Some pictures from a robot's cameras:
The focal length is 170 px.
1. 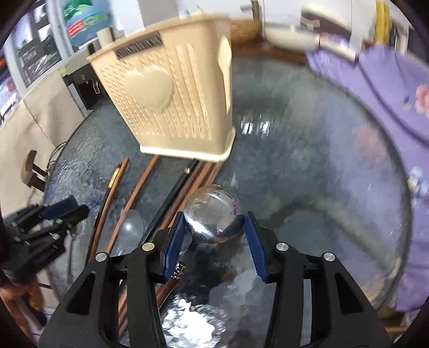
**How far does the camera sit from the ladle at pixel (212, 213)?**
0.110 m

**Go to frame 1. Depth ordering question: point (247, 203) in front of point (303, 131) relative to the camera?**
yes

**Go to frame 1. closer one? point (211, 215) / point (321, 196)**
point (211, 215)

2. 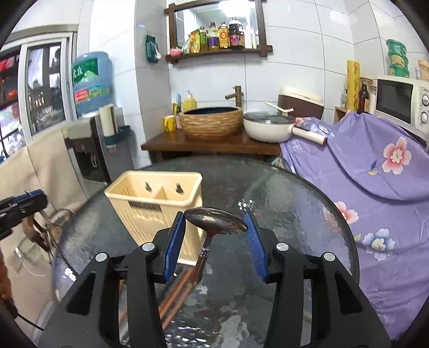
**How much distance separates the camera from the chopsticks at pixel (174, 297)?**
0.207 m

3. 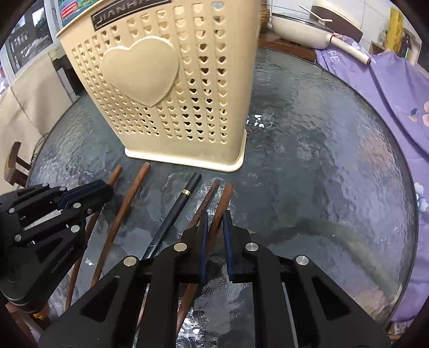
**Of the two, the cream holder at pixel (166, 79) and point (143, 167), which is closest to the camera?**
the cream holder at pixel (166, 79)

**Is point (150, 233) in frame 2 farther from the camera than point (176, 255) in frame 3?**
yes

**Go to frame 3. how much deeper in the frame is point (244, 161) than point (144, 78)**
0.080 m

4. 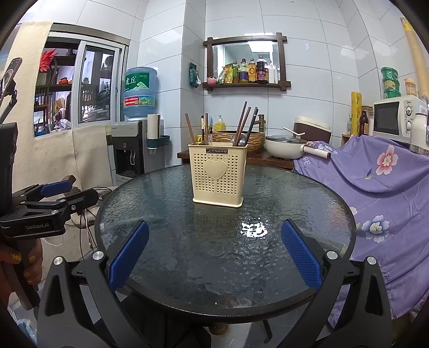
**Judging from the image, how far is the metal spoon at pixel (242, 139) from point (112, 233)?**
0.397 m

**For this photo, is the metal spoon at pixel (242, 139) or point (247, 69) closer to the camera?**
the metal spoon at pixel (242, 139)

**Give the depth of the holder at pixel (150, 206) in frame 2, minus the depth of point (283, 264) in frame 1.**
0.139 m

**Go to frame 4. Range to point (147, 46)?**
1.081 m

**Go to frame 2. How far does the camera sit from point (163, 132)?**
1.137 m

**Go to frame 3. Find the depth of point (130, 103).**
0.104 m

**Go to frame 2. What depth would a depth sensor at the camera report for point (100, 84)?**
0.701 m

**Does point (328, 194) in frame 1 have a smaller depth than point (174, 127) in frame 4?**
yes

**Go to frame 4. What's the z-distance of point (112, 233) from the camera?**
0.293 m

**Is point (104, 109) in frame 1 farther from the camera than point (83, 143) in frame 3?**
yes

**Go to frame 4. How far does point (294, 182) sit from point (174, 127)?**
0.946 m

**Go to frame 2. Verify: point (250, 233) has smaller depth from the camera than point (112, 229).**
yes

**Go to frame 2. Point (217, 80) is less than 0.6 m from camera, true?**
no

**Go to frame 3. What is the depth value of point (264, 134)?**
0.181 m

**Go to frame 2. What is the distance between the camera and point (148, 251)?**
0.071 m

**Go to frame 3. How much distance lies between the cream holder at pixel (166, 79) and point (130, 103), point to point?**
0.042 m

